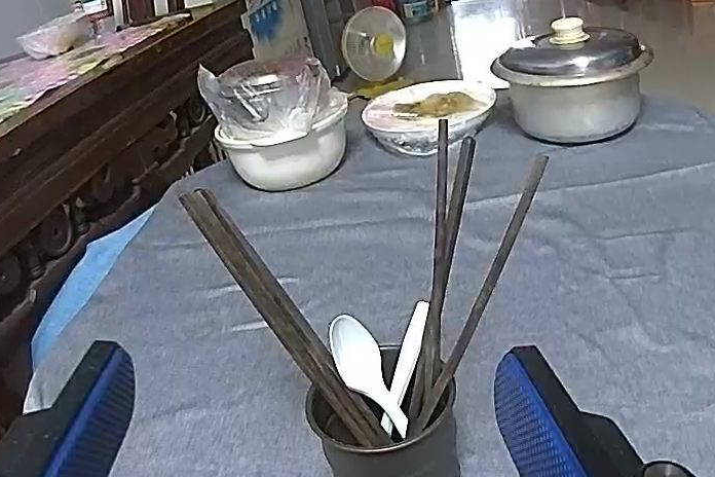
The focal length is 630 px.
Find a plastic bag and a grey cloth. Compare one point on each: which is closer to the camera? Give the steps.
Plastic bag: at (260, 100), depth ≈ 78.0 cm
Grey cloth: at (700, 313), depth ≈ 42.7 cm
Comparison: 42.7 < 78.0
Closer to the camera: grey cloth
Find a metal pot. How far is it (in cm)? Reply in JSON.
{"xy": [574, 81], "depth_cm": 70.1}
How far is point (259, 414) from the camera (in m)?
0.461
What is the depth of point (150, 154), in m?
0.935
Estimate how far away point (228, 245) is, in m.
0.335
